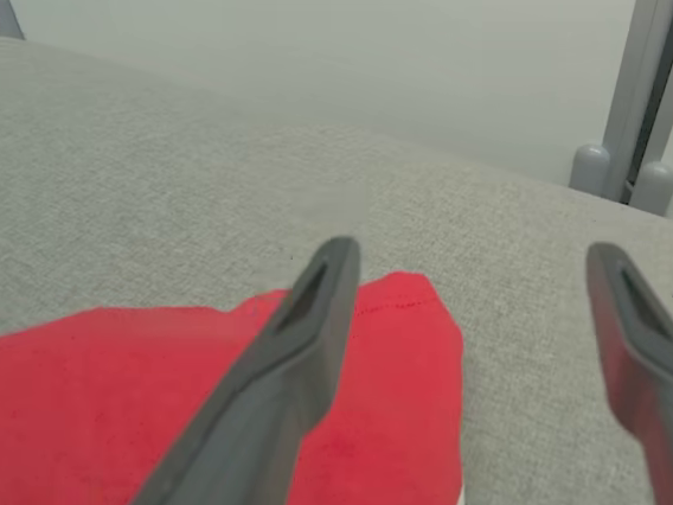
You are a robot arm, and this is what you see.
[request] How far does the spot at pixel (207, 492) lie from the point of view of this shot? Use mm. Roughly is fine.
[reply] ~68 mm
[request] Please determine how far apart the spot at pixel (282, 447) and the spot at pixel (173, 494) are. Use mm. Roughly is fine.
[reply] ~14 mm
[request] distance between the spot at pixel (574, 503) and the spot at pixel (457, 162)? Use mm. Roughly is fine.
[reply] ~225 mm
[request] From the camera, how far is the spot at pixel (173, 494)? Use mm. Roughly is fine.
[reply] ~68 mm
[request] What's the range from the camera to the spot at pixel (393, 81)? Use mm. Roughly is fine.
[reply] ~656 mm
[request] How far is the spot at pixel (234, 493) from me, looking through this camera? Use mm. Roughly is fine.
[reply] ~69 mm
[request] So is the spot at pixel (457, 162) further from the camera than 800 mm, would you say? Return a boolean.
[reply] false
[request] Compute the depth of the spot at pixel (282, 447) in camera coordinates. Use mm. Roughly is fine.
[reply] ~78 mm
